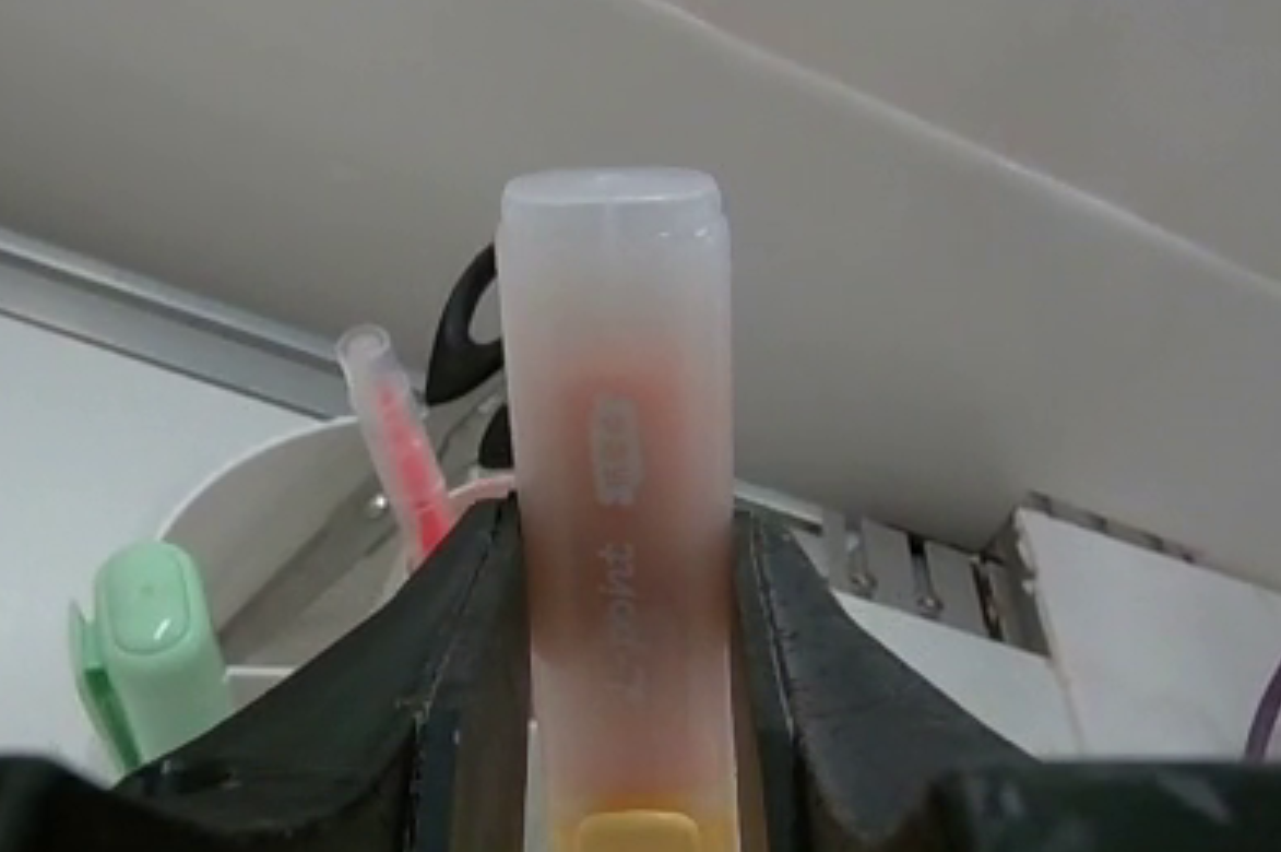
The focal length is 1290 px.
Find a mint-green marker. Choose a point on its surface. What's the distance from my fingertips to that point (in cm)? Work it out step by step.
Where the fingertips would meet: at (643, 533), depth ≈ 14.9 cm
Mint-green marker: at (149, 670), depth ≈ 16.6 cm
Ahead = object depth − fingertip depth = 16.6 − 14.9 = 1.7 cm
Right of the fingertips ≈ -6.5 cm
Down from the fingertips ≈ 2.0 cm
Straight-line distance = √(ahead² + right² + down²) = √(1.7² + (-6.5)² + 2.0²) = 7.0 cm
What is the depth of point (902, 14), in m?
0.425
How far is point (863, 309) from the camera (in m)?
0.488
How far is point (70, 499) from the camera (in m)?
0.349
